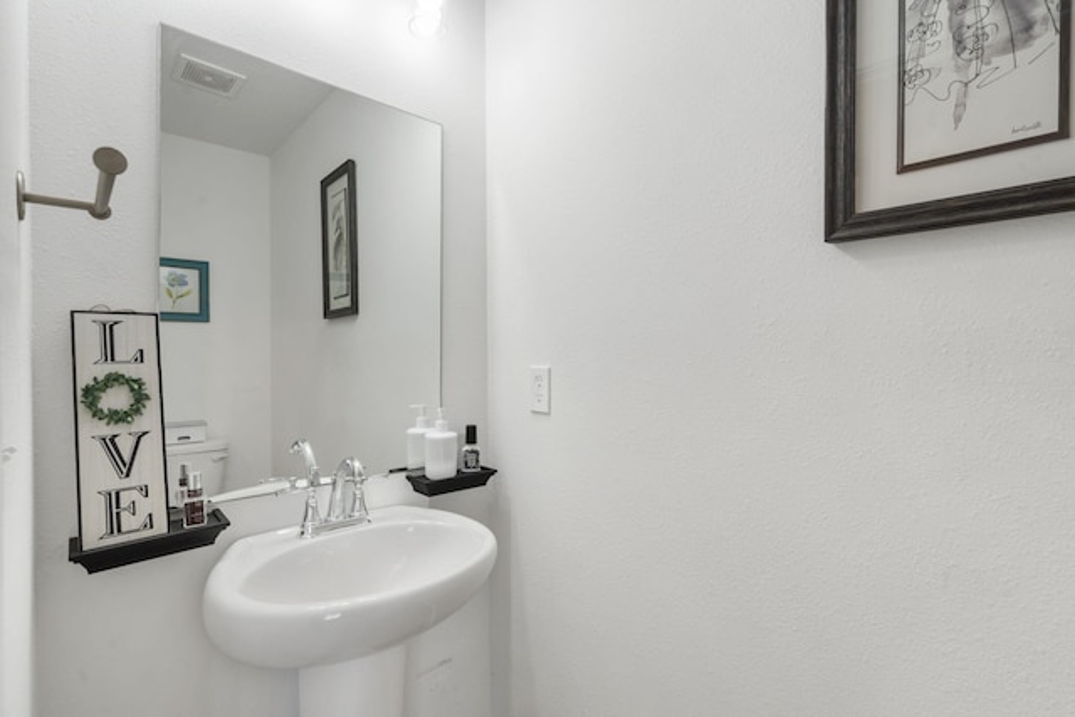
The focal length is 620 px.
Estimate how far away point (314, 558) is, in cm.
136.2
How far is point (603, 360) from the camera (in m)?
1.454
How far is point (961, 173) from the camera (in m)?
0.976
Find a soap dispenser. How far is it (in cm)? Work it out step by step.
Position in the image: (440, 450)
Edges: (439, 479), (442, 408)
Size in the image = √((442 - 439)² + (479 - 408)²) = 71 px
Real size ≈ 18.2 cm
Depth = focal length × real size / size in the image = 620 × 18.2 / 71 = 158.9 cm
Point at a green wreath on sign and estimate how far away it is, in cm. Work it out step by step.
Position in the image: (104, 387)
Edges: (83, 397), (148, 398)
Size in the image = √((148 - 83)² + (398 - 397)²) = 65 px
Real size ≈ 12.3 cm
Depth = focal length × real size / size in the image = 620 × 12.3 / 65 = 117.3 cm
